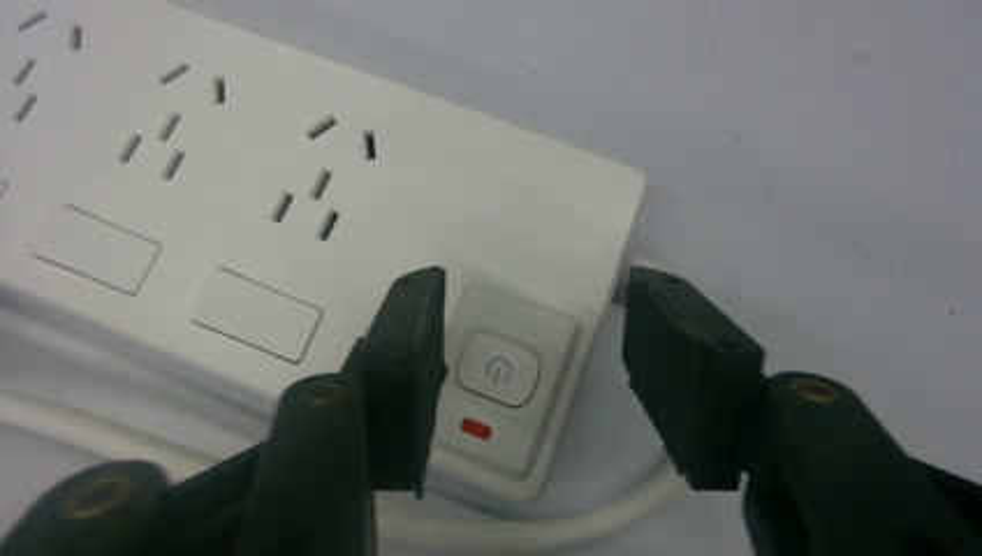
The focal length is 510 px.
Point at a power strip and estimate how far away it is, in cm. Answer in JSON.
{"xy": [237, 179], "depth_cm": 12.6}
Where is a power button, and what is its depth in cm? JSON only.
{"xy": [499, 367], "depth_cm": 11.3}
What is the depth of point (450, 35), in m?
0.163
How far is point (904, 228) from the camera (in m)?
0.147
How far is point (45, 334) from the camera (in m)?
0.141
